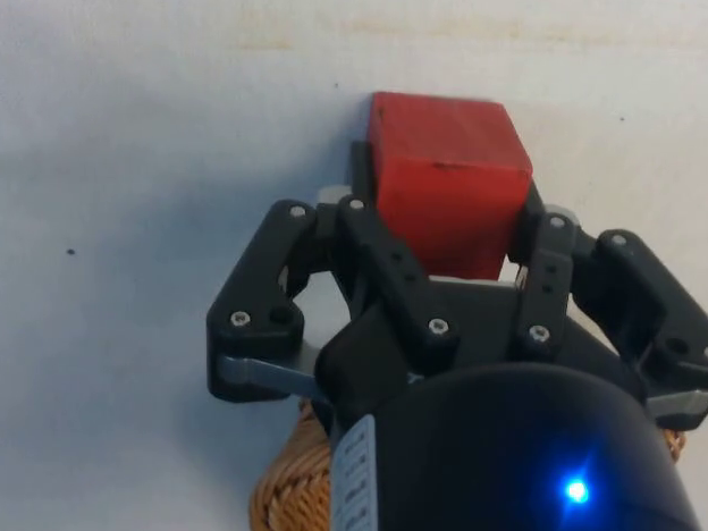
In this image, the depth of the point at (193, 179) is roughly 0.26 m.
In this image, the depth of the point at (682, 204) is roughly 0.30 m.
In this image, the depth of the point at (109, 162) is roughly 0.25 m.
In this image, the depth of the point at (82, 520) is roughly 0.38 m.
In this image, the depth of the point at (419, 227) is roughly 0.21 m.
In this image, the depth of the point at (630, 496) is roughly 0.10 m.
